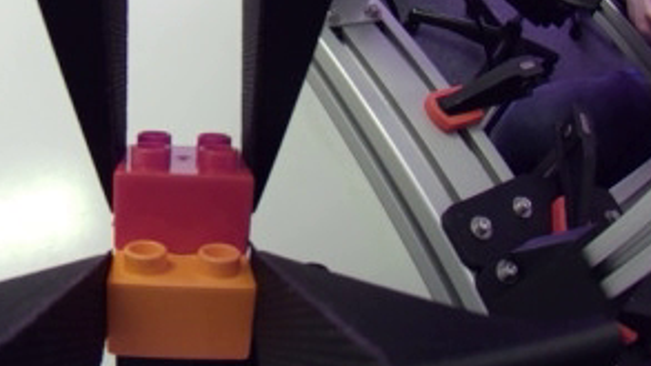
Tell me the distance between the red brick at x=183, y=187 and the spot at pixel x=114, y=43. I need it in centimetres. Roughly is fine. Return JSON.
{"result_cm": 4}
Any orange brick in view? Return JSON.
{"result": true}
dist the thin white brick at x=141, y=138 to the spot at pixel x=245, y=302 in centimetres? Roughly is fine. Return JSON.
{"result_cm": null}
